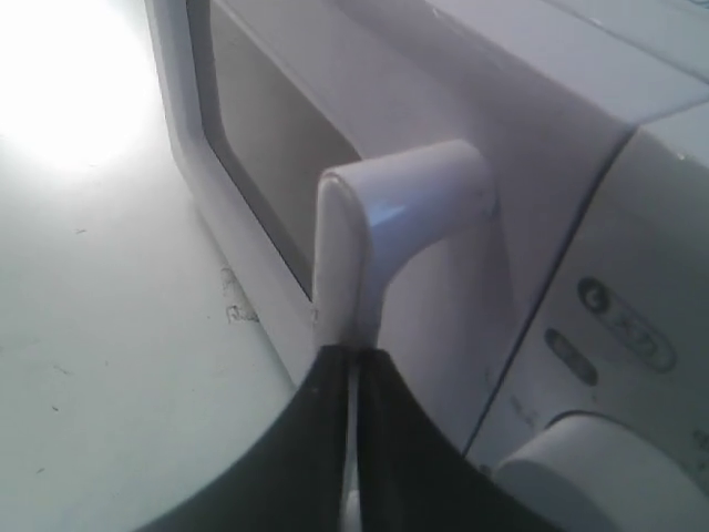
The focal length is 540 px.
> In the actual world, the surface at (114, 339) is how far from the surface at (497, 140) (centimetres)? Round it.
Roughly 31 cm.
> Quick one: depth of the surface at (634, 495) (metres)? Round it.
I'd say 0.09 m.
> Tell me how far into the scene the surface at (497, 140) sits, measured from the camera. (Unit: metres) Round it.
Maybe 0.11 m.
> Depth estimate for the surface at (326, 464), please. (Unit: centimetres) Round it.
About 7 cm.
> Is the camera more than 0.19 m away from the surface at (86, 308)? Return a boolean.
True
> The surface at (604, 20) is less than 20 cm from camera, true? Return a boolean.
True
